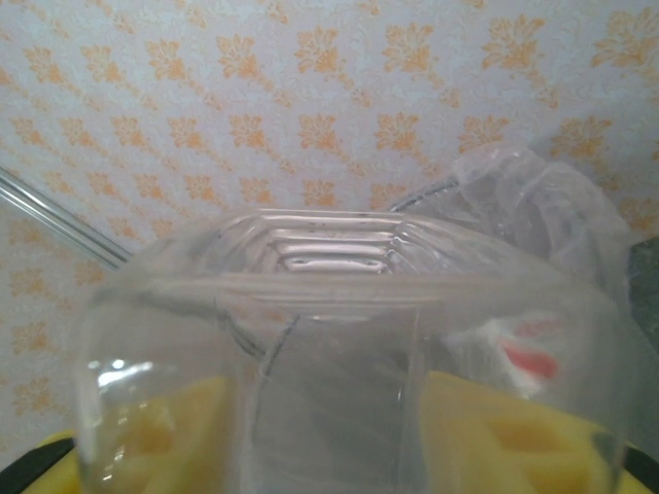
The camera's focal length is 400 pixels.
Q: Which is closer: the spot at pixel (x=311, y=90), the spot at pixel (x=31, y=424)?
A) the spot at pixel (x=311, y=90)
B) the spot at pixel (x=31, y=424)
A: A)
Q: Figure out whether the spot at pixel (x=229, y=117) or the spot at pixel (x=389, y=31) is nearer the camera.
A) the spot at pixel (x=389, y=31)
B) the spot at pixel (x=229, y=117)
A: A)
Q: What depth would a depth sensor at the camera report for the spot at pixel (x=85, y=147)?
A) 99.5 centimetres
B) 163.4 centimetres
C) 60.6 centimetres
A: C)
